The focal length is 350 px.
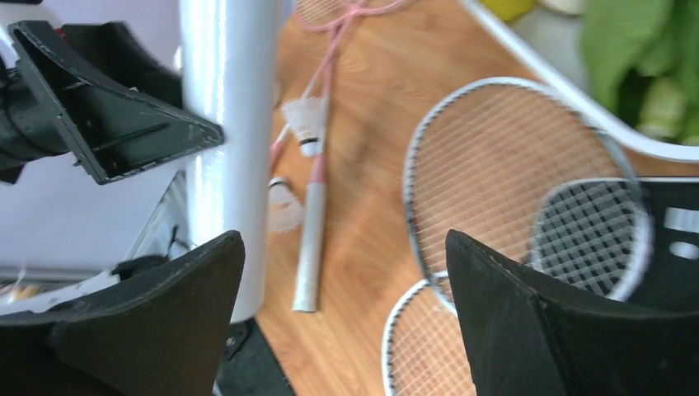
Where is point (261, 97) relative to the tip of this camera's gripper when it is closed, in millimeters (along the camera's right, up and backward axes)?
(-54, 87, -100)

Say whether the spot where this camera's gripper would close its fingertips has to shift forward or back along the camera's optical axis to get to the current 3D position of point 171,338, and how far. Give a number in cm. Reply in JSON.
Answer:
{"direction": "back", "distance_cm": 6.1}

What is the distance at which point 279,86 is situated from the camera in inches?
23.69

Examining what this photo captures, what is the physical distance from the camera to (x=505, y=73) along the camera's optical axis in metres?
0.37

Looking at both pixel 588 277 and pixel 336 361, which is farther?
pixel 336 361

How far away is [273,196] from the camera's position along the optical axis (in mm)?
500

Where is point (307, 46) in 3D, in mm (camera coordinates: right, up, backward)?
(-64, 245, -578)

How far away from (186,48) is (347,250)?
0.29m

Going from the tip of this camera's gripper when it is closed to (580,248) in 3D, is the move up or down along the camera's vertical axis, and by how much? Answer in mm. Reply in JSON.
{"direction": "down", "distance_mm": 24}

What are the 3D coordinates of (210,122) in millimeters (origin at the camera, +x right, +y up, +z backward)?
(-93, 50, -241)

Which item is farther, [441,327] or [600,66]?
[441,327]

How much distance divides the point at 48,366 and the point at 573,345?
0.09 m

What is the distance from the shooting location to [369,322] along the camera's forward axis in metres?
0.40

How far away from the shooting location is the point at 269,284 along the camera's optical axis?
0.51m

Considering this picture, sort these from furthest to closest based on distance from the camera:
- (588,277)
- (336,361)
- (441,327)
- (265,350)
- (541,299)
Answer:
(265,350) → (336,361) → (441,327) → (588,277) → (541,299)

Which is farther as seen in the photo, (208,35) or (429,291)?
(429,291)

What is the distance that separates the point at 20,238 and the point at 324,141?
609mm

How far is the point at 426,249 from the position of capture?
1.234 feet

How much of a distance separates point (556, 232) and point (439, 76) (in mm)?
221

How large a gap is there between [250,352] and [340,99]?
1.251 ft

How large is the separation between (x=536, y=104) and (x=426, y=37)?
170 millimetres

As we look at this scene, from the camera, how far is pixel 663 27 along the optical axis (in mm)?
232

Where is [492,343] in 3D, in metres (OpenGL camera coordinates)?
(0.041, -0.042, -0.099)

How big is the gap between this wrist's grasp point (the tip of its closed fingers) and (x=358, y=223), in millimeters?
292

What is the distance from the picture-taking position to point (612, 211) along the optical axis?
269 millimetres

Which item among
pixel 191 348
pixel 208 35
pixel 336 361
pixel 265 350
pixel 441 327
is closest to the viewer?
pixel 191 348

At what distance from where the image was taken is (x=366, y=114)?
0.47m
